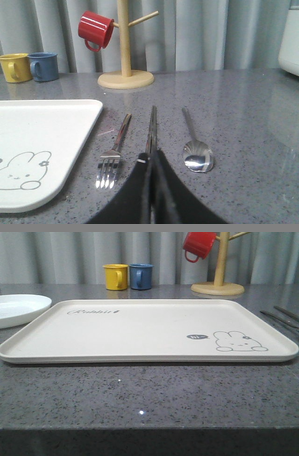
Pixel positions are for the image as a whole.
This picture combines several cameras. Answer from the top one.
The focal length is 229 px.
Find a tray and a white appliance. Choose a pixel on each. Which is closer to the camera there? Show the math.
Tray: pixel (42, 135), depth ~ 34.7 cm
White appliance: pixel (289, 37), depth ~ 55.5 cm
Depths: 34.7 < 55.5
Closer: tray
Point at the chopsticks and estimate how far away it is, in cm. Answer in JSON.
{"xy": [153, 126], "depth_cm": 36.6}
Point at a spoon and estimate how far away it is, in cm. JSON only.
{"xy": [197, 156], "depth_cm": 28.2}
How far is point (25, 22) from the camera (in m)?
0.67
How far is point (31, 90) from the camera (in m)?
0.56
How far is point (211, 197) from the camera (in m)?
0.23
